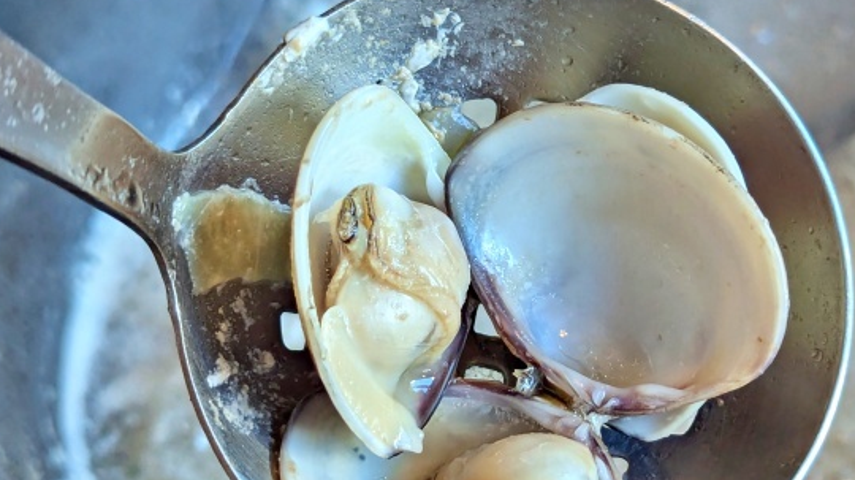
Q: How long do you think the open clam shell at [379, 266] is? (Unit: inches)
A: 1.9 inches
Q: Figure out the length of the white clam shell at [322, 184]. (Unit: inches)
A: 1.8 inches
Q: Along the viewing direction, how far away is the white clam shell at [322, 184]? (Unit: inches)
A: 6.6 inches
